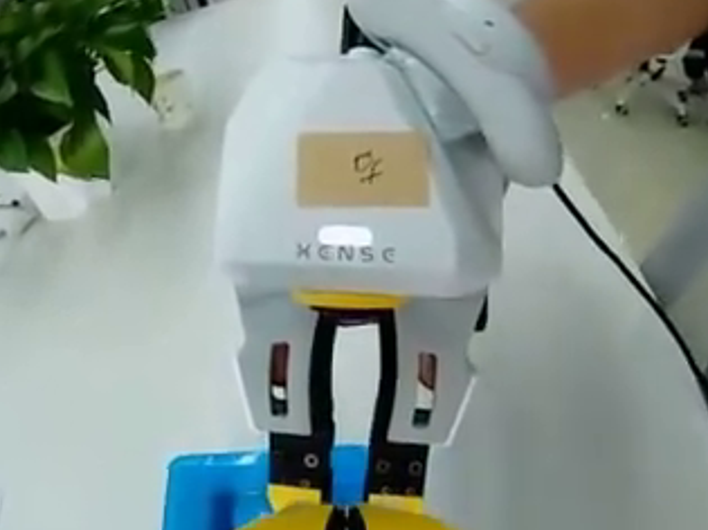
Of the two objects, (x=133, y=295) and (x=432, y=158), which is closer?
(x=432, y=158)

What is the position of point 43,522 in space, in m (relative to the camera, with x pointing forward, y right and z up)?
(0.271, -0.242, -0.197)

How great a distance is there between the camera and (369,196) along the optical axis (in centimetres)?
9.3

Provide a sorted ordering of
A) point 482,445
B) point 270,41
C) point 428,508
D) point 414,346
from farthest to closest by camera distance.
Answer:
point 270,41
point 482,445
point 428,508
point 414,346

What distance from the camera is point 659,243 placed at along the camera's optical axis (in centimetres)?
35.0

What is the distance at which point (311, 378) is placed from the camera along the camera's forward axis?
0.544 feet

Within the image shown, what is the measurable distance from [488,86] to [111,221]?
1.821 feet

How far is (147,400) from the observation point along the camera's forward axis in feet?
1.131

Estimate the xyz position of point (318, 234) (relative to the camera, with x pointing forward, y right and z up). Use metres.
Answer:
(0.093, -0.007, 0.006)

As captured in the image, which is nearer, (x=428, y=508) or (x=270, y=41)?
(x=428, y=508)

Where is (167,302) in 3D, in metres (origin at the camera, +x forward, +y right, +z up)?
(0.422, -0.175, -0.033)

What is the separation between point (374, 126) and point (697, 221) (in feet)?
1.156

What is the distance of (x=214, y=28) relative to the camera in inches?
45.29

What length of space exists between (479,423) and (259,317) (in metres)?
0.198

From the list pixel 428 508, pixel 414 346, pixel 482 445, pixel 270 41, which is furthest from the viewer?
pixel 270 41

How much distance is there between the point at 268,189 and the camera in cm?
9.5

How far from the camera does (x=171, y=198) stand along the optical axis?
54.6 cm

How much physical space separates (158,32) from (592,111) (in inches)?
72.97

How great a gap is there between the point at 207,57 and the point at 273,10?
0.357 m

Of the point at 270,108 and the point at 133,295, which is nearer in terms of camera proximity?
the point at 270,108

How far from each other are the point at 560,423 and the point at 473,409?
62 millimetres

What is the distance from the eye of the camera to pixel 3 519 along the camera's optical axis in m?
0.270

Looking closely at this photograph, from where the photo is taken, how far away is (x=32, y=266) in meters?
0.505
